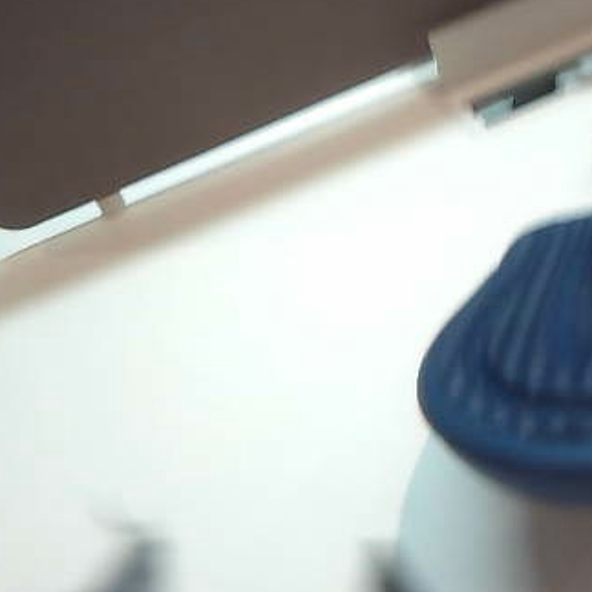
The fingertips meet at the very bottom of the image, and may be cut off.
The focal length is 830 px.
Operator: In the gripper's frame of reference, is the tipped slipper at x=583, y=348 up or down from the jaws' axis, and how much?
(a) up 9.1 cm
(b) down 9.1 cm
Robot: b
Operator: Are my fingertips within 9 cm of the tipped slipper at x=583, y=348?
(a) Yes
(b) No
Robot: b
